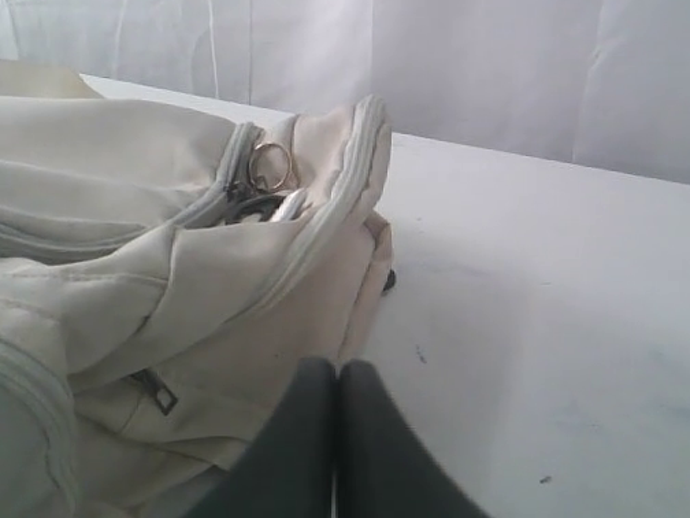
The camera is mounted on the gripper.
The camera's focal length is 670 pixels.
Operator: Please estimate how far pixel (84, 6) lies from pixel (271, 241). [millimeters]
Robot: Around 825 mm, point to point.
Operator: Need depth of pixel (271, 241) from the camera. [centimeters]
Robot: Close to 27.6 cm.
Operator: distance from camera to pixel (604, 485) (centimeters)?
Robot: 35.3 cm.
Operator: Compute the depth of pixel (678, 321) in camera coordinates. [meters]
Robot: Pixel (678, 321) sits about 0.482 m away.
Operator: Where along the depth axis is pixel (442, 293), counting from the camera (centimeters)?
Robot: Estimated at 49.3 cm.
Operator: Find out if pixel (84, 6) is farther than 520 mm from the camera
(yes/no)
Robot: Yes
